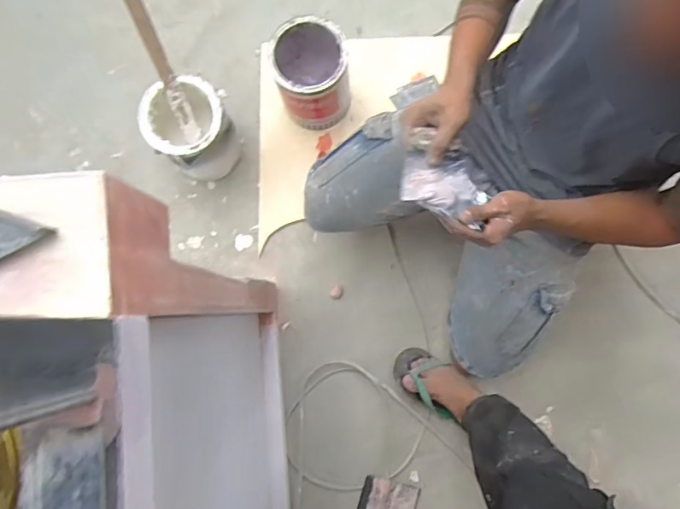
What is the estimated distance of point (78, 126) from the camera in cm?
110.8

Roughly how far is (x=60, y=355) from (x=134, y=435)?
0.107 meters

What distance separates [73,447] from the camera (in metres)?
0.288

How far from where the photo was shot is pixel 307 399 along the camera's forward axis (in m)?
1.060

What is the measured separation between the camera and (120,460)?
312 millimetres

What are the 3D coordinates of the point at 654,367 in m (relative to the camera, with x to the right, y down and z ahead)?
(0.711, 0.256, 1.105)

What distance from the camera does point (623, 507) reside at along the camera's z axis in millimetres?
1094

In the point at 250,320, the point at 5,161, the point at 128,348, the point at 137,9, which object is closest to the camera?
the point at 128,348

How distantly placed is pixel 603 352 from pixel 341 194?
718mm

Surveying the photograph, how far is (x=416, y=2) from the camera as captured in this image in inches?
45.34

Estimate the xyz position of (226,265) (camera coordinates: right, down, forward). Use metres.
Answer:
(-0.255, 0.024, 1.104)

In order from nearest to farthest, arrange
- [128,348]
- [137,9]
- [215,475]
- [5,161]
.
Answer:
1. [128,348]
2. [215,475]
3. [137,9]
4. [5,161]

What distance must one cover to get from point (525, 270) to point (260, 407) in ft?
1.870

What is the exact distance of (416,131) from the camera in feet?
2.187

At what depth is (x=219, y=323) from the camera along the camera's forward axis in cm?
76.7

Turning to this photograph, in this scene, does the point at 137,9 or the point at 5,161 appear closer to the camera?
the point at 137,9

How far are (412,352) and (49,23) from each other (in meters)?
1.147

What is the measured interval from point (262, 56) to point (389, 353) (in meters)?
0.737

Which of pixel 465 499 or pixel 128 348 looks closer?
pixel 128 348

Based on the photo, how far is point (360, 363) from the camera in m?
1.087

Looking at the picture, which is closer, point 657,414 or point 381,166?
point 381,166

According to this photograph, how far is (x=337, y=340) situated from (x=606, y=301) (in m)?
0.618

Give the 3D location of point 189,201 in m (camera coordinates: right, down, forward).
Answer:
(-0.338, -0.120, 1.098)
